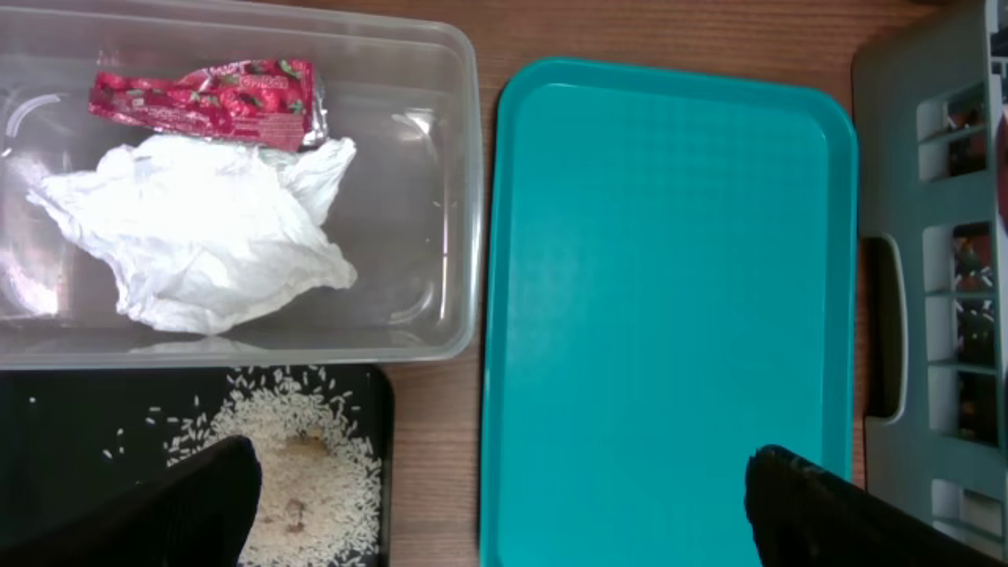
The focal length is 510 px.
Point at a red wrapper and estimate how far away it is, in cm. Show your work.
Location: (243, 101)
Endpoints: (88, 105), (315, 105)
Apparent size = 315 - 88 = 227 px
True size ≈ 13.1 cm
Distance = focal length × true size / apparent size = 510 × 13.1 / 227 = 29.4 cm
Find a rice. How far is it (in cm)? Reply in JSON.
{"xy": [320, 498], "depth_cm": 35.6}
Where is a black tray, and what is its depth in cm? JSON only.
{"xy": [60, 479], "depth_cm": 33.3}
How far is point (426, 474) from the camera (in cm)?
37.4
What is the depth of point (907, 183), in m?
0.398
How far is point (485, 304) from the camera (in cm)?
38.5
